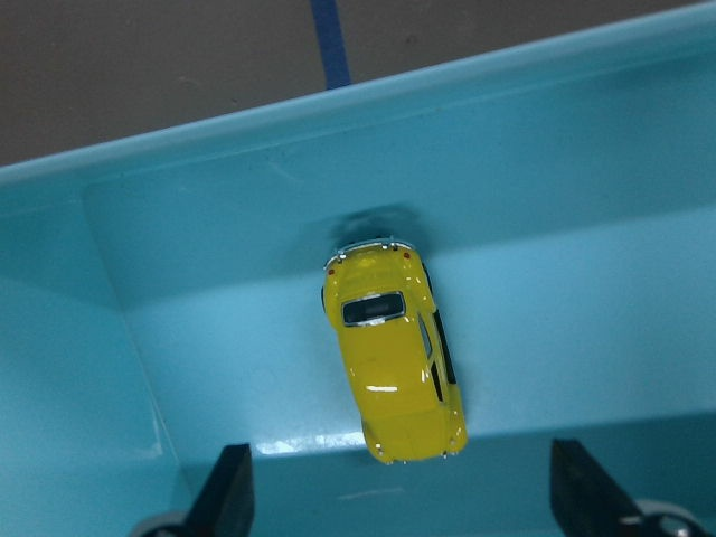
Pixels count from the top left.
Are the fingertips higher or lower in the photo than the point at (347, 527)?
The fingertips are higher in the photo.
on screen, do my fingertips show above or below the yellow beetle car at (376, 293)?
The fingertips appear below the yellow beetle car at (376, 293) in the image.
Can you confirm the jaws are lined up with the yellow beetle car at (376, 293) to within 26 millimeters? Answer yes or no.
no
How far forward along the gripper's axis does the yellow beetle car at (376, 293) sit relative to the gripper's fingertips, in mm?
That'd be 50 millimeters.
